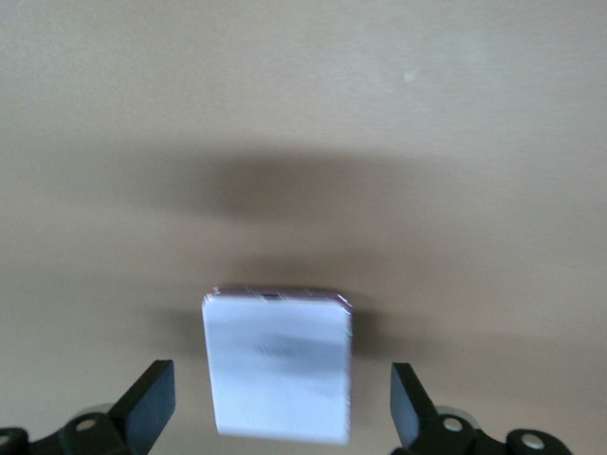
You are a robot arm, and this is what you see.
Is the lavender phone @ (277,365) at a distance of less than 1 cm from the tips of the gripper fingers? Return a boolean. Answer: False
